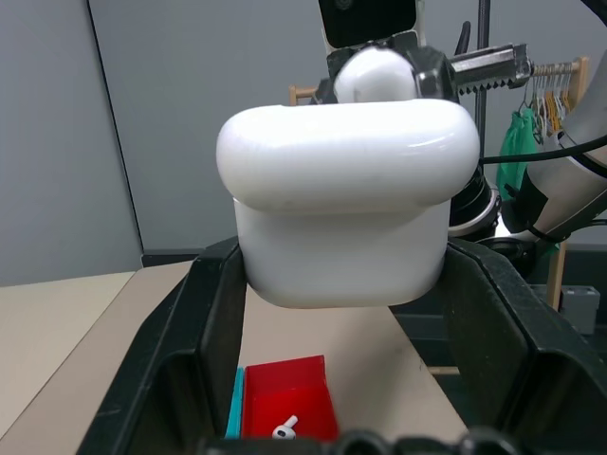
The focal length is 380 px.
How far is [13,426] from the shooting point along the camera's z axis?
0.343 metres

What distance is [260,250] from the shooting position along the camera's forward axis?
0.283ft

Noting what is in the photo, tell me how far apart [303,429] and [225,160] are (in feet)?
0.923

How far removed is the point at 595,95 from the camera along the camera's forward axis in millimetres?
252

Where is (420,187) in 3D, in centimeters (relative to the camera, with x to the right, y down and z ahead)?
(2.2, -0.8, 7.1)

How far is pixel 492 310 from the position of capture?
0.220 feet

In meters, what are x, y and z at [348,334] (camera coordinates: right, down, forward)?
(0.049, 0.116, 0.417)

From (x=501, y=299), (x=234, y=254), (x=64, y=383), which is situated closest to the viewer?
(x=501, y=299)

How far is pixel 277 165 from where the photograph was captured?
69 mm

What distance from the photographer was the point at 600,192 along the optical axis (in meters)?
0.270

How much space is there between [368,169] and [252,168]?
21 millimetres

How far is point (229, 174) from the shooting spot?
73mm

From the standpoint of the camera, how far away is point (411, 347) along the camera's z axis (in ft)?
1.247

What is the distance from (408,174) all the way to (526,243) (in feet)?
0.991

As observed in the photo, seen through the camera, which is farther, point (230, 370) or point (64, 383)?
point (64, 383)

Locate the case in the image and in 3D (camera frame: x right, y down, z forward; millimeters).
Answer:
(346,198), at (8, -6, 72)

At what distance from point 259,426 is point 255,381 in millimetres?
41

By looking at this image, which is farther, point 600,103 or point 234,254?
point 600,103
